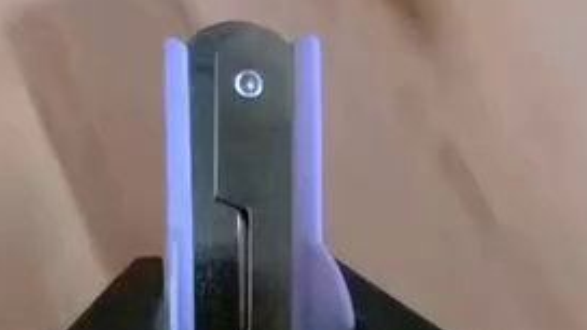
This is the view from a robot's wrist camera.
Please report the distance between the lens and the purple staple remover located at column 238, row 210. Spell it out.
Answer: Ten centimetres.
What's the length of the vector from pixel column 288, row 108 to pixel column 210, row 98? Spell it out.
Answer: One centimetre.
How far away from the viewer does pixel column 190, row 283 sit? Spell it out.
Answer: Nine centimetres.
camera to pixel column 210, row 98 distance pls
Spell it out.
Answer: Ten centimetres.
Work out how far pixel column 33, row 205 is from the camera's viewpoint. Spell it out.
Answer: Fifteen centimetres.
